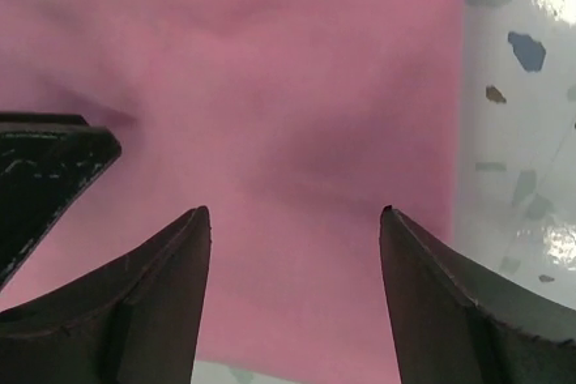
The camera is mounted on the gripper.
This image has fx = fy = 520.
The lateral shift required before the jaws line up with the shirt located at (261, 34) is 0.012 m to the left.
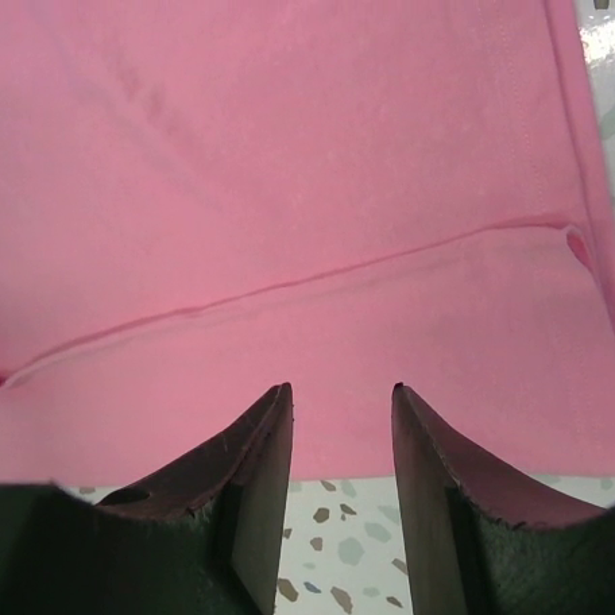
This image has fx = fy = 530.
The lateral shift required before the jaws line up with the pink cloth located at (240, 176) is 0.051 m to the left.
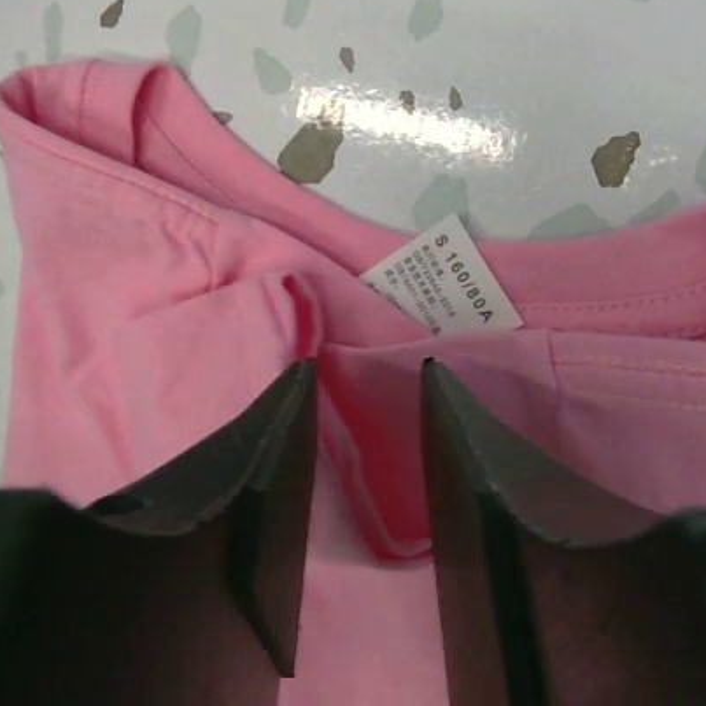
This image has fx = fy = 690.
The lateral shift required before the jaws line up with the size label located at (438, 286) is 0.017 m to the right.
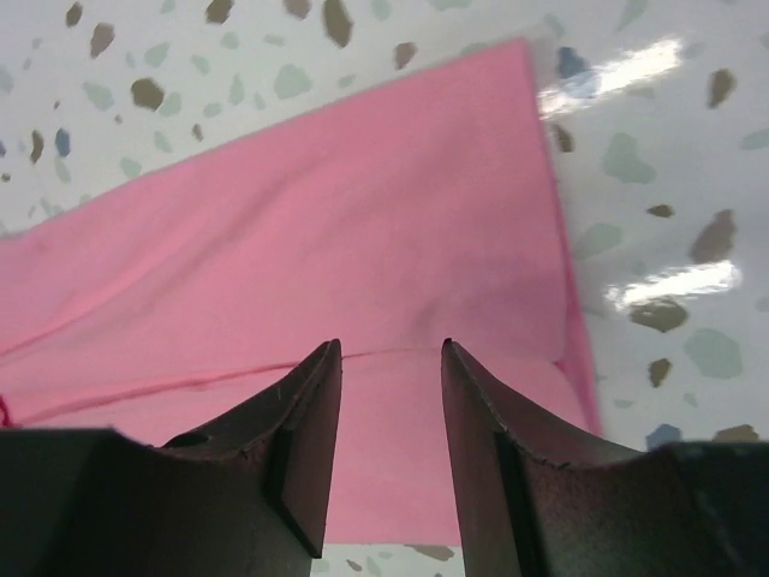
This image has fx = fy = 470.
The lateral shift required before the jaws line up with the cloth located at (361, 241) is 0.014 m to the left.
